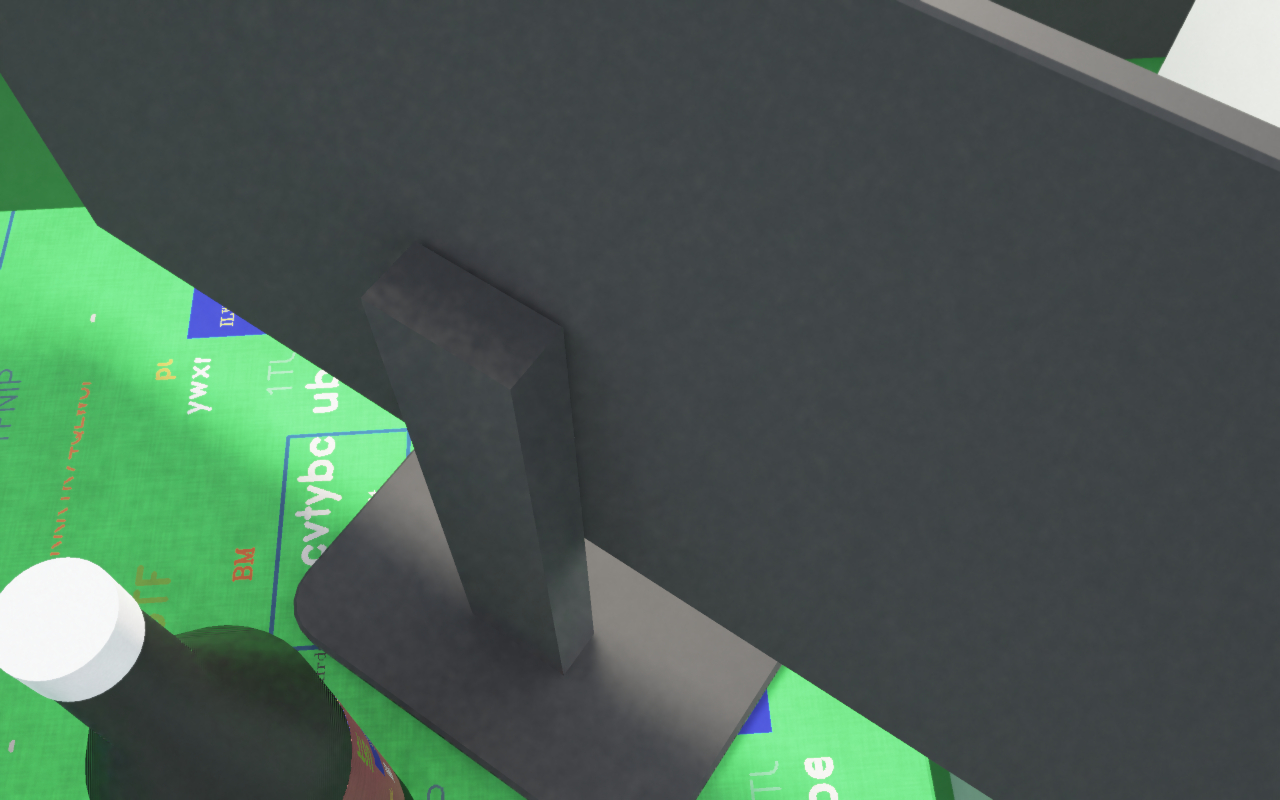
Question: Estimate the distance from the camera to the bottle seen at 182,699.
Answer: 320 millimetres.

Question: What distance is pixel 998,46 from the camera at?
Answer: 183 millimetres.

Question: Estimate the camera's range to pixel 415,599.
Answer: 587 millimetres.

Question: i need the depth for pixel 257,234
Answer: 440 millimetres.

Question: Which is closer to the camera if you compare pixel 626,143 and pixel 41,157?
Answer: Pixel 626,143.

Question: Pixel 603,772: more than 300 millimetres from the lens or not? Write 1 for yes and 0 for no.
Answer: 1

Question: how far away is the bottle seen at 182,699 from pixel 998,46
Answer: 261 millimetres.

Question: Estimate the camera's range to pixel 597,589.
Answer: 589 millimetres.

